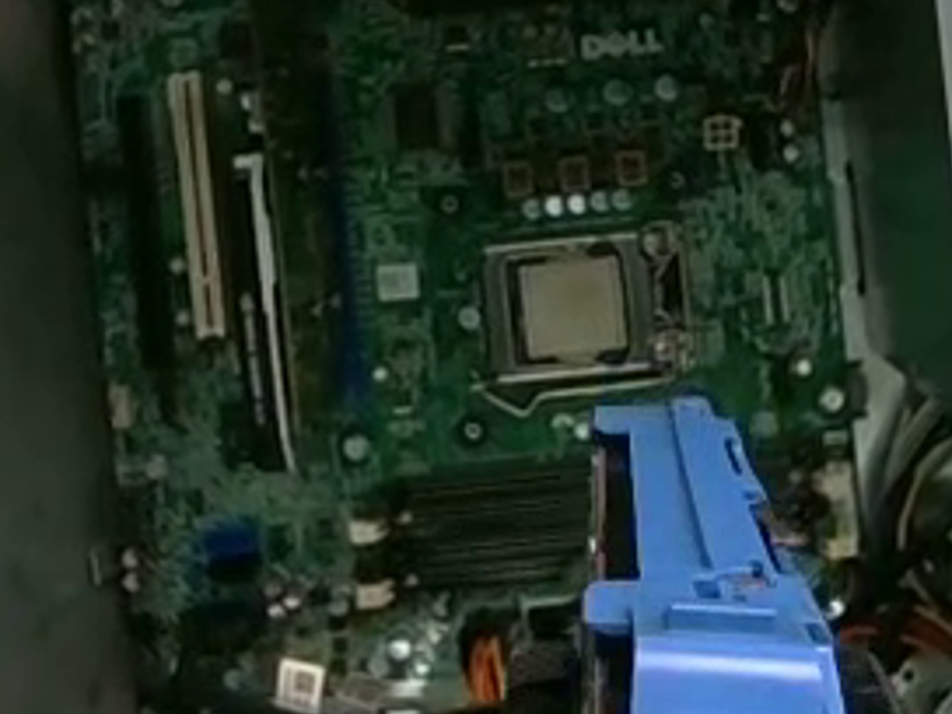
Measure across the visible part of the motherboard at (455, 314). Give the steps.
Actual size ≈ 24.3 cm
Endpoints: (103, 348), (842, 278)
Apparent size = sqrt((842 - 103)^2 + (348 - 278)^2) = 742 px
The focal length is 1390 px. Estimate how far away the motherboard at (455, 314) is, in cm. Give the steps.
Depth = focal length * actual size / apparent size = 1390 * 24.3 / 742 = 45.5 cm
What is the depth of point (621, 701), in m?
0.131
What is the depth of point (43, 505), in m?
0.403
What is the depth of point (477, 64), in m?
0.454
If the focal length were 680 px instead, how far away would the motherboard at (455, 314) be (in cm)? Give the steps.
Depth = focal length * actual size / apparent size = 680 * 24.3 / 742 = 22.3 cm
